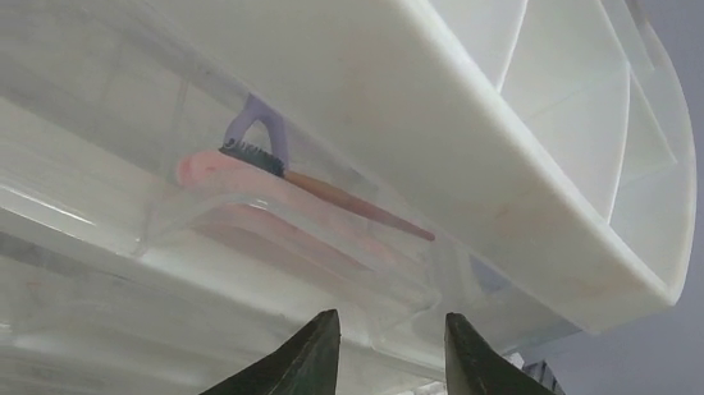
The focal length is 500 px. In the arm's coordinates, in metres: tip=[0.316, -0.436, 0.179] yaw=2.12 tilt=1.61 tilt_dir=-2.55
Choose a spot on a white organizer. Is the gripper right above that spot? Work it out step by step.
White organizer: at (484, 93)
Going straight down, the gripper lands at: (391, 324)
Gap right in the image ~ -0.049 m (as if seen from straight overhead; perspective puts the point's pixel right of the landing spot)
Gap up in the image ~ -0.009 m (as if seen from straight overhead; perspective puts the point's pixel above the landing spot)
Image right, in the arm's axes = (cos(yaw), sin(yaw)) = (cos(2.12), sin(2.12)) = (-0.522, 0.853)
Image up, in the arm's axes = (-sin(yaw), cos(yaw)) = (-0.853, -0.522)
Move = gap right * image right + gap up * image up = -0.049 * (-0.522, 0.853) + (-0.009) * (-0.853, -0.522) = (0.033, -0.037) m
New position = tip + move = (0.316, -0.436) + (0.033, -0.037) = (0.349, -0.473) m
Distance to move = sqrt(0.033**2 + (-0.037)**2) = 0.050 m
Lined up (within 0.02 m)? 0.050 >= 0.02, so no
